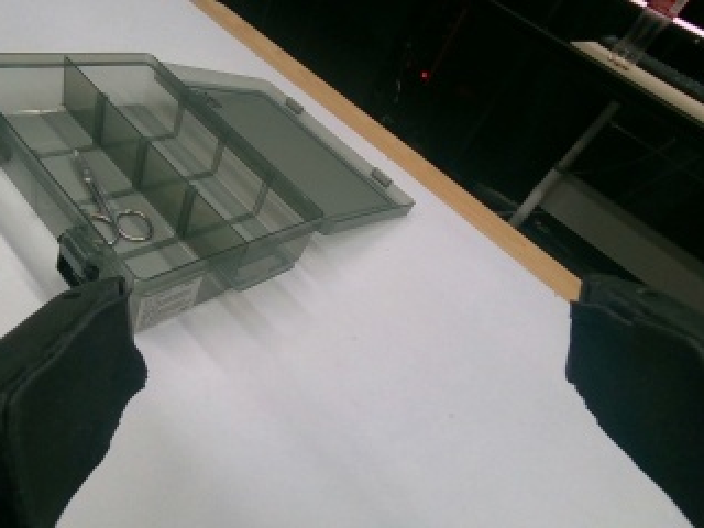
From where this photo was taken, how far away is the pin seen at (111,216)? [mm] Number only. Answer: 269
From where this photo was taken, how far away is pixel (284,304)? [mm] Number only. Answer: 286
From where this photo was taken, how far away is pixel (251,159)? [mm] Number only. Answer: 319
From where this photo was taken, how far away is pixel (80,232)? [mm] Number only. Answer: 211
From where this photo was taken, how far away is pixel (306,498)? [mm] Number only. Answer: 210
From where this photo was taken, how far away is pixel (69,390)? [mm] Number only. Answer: 64
